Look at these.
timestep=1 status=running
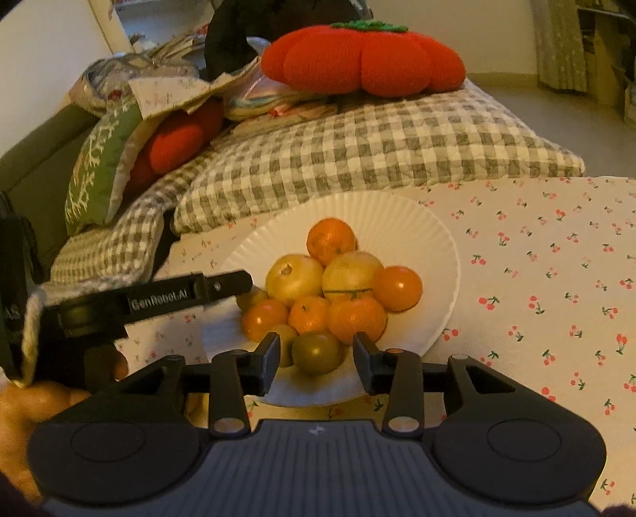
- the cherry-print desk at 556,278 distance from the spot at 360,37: 42.0 cm
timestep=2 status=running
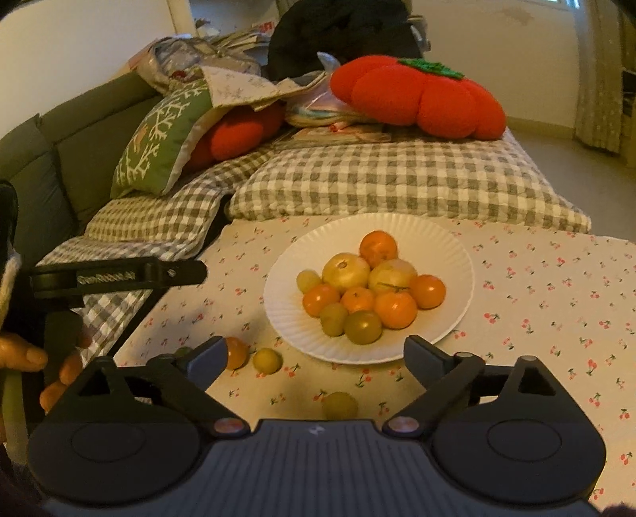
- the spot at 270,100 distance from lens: 56.6 cm
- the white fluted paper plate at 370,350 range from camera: 22.9 cm
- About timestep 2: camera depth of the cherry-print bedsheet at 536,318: 24.3 cm
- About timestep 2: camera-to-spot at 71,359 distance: 13.8 cm
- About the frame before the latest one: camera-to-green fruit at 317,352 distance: 17.3 cm
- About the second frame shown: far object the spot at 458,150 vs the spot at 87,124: the spot at 87,124
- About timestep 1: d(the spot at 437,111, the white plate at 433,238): 22.7 cm
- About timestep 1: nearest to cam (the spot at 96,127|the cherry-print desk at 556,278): the cherry-print desk at 556,278
